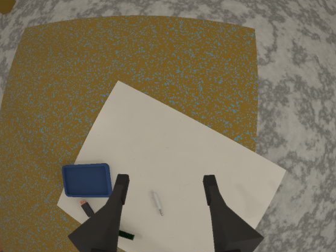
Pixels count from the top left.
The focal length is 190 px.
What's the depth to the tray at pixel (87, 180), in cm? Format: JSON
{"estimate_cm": 39.8}
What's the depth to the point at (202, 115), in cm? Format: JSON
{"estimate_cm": 40.7}
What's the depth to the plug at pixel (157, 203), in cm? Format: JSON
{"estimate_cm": 38.1}
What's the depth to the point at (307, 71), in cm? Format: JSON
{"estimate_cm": 118.3}
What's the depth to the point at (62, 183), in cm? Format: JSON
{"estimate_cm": 40.5}
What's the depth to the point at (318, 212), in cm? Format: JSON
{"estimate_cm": 105.5}
